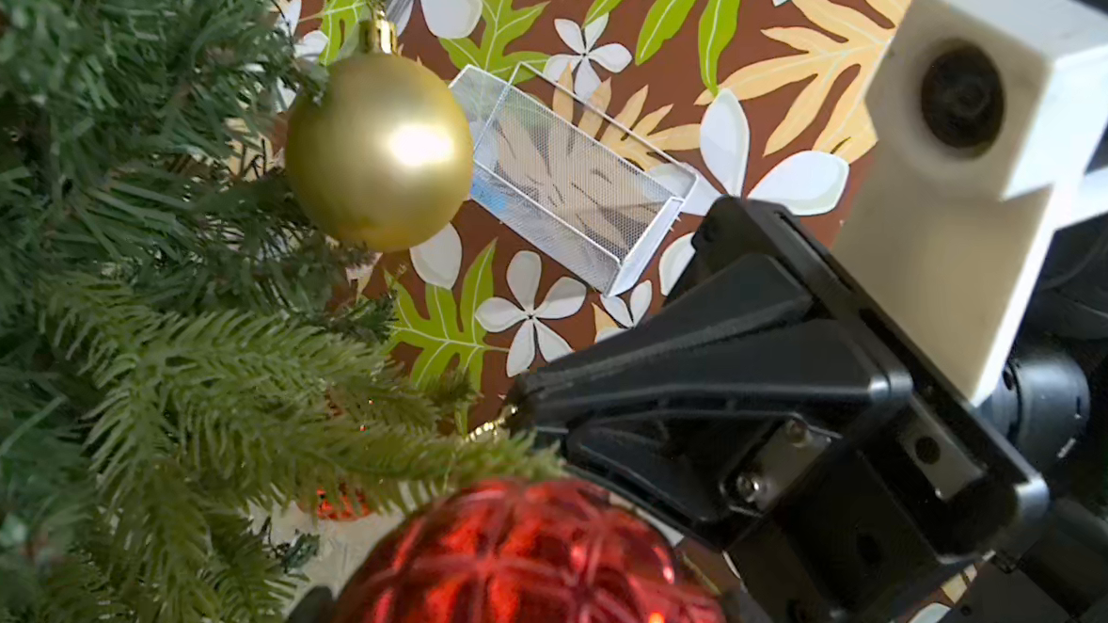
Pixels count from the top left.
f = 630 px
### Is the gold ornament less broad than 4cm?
No

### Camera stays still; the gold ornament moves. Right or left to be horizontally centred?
Right

